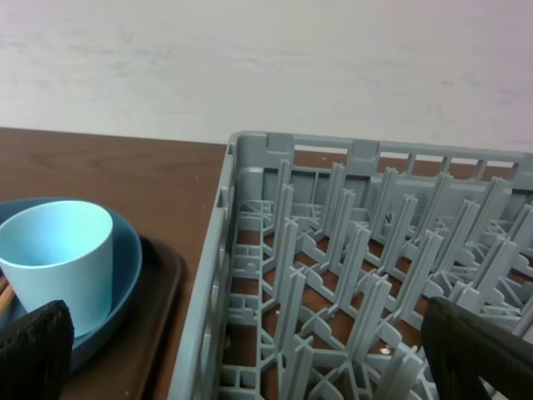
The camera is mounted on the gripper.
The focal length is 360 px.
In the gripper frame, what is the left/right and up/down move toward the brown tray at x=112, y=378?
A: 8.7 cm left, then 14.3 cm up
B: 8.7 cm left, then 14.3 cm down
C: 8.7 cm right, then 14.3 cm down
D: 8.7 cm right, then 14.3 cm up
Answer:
B: 8.7 cm left, then 14.3 cm down
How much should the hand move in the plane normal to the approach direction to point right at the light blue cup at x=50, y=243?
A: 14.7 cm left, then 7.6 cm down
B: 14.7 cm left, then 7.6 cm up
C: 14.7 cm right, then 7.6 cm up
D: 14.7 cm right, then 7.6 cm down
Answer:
A: 14.7 cm left, then 7.6 cm down
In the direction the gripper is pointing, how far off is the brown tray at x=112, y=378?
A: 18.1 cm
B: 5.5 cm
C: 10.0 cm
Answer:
C: 10.0 cm
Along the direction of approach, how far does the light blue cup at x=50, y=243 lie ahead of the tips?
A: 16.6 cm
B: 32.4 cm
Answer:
A: 16.6 cm
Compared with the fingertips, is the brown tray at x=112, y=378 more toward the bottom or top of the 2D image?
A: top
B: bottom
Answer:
B: bottom
